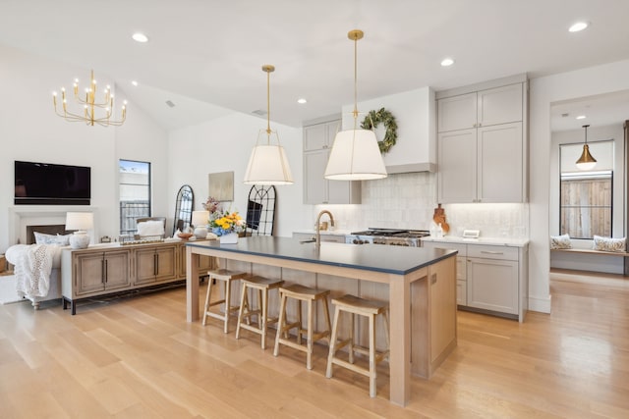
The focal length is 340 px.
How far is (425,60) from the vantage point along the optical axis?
3629 mm

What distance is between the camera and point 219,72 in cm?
388

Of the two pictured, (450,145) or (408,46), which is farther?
(450,145)

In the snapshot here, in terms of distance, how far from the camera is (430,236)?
452 centimetres

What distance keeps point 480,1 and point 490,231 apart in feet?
9.34

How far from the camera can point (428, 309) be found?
8.45 feet

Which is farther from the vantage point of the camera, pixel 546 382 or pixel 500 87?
pixel 500 87

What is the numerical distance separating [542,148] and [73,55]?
5.23 meters

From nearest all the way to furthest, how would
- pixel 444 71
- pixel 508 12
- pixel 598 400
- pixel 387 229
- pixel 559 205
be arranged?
1. pixel 598 400
2. pixel 508 12
3. pixel 444 71
4. pixel 387 229
5. pixel 559 205

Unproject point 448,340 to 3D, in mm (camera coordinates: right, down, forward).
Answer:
(1156, 1135, 2955)

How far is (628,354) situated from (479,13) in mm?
3165

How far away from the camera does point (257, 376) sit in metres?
2.64

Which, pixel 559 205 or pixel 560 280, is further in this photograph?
pixel 559 205

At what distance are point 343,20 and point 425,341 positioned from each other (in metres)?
2.65

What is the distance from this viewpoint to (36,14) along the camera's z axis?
269 cm

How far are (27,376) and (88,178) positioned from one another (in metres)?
6.15

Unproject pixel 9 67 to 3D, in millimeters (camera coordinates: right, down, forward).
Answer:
(-5951, -2779, 6688)

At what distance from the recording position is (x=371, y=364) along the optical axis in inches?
94.0

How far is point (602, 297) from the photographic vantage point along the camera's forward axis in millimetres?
4750

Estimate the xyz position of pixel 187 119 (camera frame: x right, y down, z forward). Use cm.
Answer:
(-320, -227, 862)

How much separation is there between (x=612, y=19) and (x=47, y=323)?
623 centimetres

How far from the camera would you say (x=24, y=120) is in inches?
269

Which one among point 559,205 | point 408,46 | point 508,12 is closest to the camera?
point 508,12
